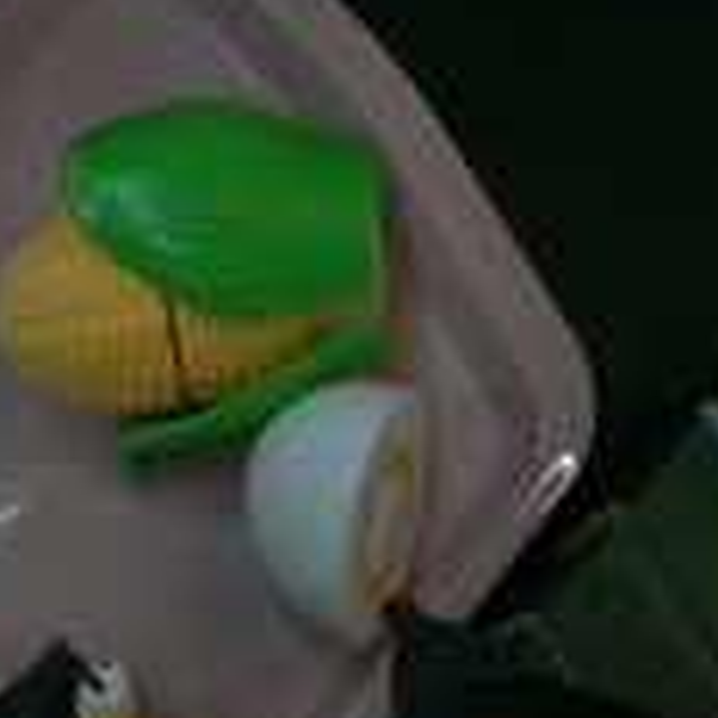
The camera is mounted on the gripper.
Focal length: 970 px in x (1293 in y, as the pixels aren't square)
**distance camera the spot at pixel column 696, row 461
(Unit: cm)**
17.0 centimeters.

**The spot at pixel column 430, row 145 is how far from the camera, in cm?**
19.7 centimeters.

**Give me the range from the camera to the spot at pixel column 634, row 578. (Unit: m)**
0.163 meters.

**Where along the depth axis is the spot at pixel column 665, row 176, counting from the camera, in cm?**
21.1 centimeters.

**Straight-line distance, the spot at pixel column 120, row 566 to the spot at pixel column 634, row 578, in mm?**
91 millimeters.

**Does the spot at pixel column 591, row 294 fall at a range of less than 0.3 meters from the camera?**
Yep.

